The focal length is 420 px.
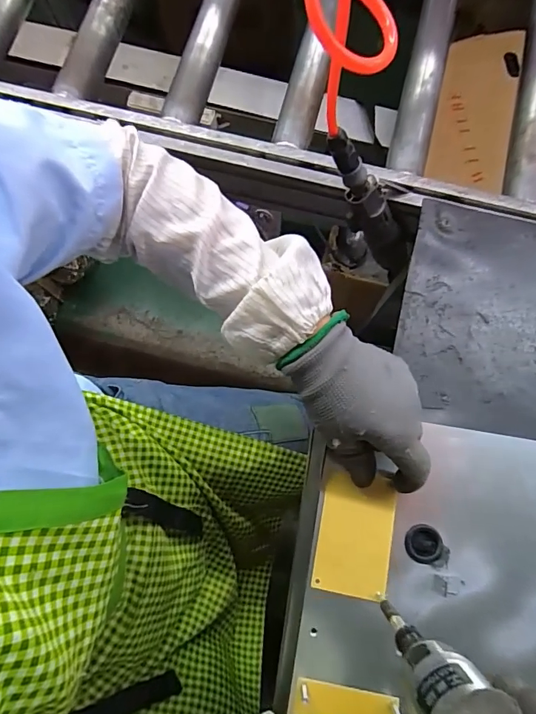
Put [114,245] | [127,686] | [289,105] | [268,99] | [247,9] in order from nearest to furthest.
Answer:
[114,245]
[127,686]
[289,105]
[268,99]
[247,9]

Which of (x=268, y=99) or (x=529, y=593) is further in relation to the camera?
(x=268, y=99)

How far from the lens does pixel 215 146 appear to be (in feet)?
1.676

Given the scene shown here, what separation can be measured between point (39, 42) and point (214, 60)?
0.509 m

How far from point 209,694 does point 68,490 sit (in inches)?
17.56

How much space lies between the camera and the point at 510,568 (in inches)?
13.49

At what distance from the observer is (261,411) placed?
0.588 m

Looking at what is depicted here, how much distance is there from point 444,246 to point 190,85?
1.260 ft

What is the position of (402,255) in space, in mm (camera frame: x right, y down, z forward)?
(178, -134, 559)

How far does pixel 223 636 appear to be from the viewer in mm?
594

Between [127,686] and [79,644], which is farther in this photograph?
[127,686]

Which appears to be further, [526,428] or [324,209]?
[324,209]

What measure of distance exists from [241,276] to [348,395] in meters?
0.114

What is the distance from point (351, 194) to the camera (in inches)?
17.87

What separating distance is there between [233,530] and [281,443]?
13.9 centimetres

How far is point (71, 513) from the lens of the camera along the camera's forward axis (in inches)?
9.94

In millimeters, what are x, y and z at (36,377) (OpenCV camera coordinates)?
(-122, 11, 223)

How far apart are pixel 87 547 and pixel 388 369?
24.0 cm

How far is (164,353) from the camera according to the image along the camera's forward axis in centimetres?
122.5

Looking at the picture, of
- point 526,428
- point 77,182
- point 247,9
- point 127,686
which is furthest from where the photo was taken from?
point 247,9

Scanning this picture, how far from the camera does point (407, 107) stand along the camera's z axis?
0.536 m

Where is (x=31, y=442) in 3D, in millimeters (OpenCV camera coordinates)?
(-130, 47, 232)

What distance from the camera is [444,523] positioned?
351mm
